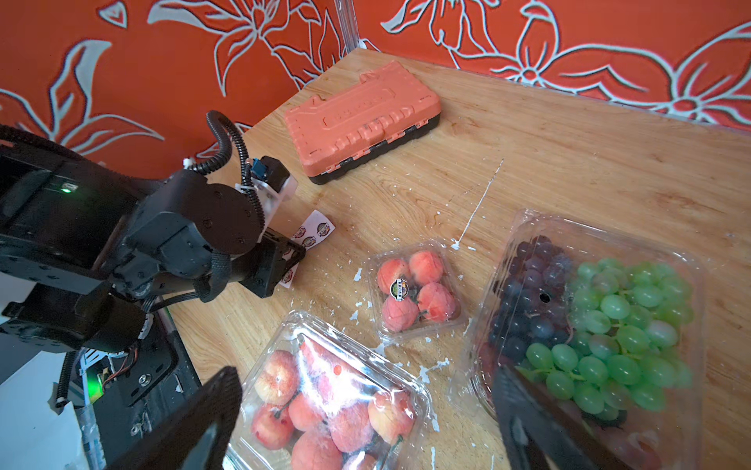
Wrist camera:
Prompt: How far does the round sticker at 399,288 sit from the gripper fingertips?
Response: approx. 21.2 cm

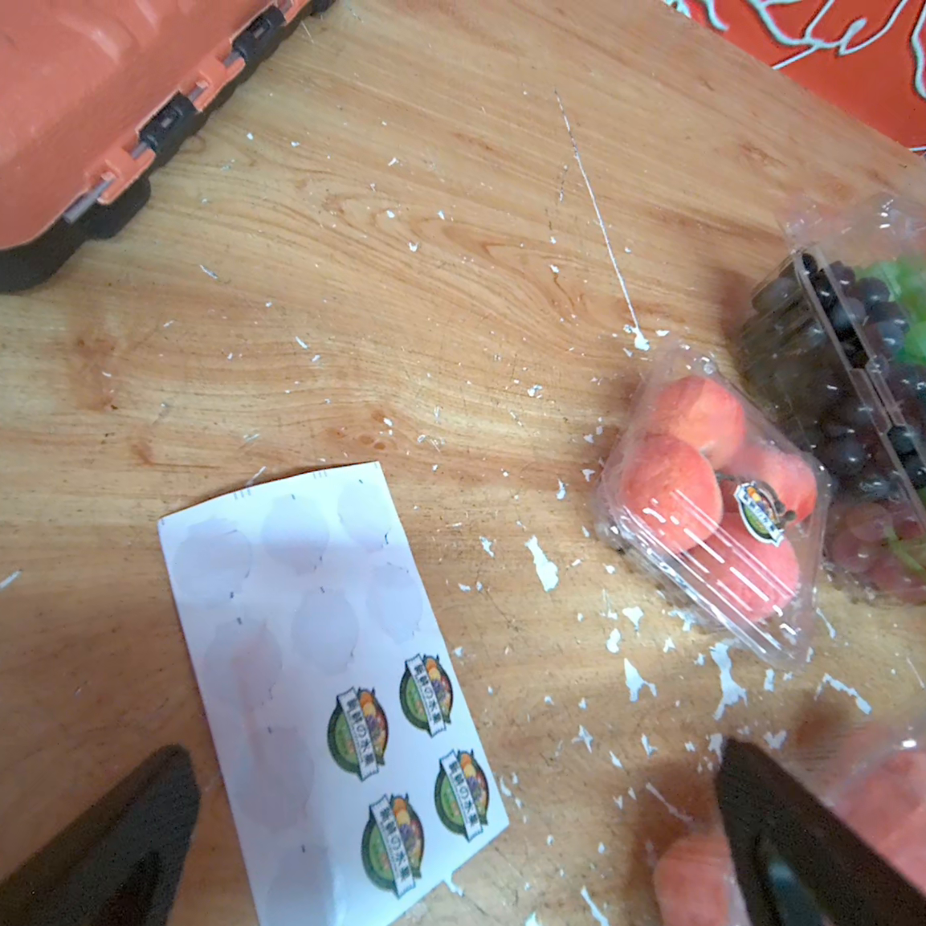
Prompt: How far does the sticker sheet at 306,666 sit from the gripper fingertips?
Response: approx. 7.8 cm

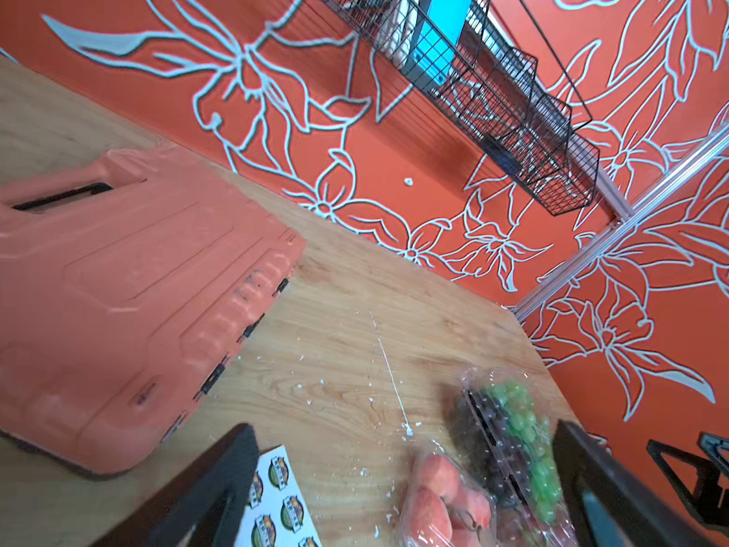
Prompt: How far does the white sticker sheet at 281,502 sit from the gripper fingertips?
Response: approx. 20.5 cm

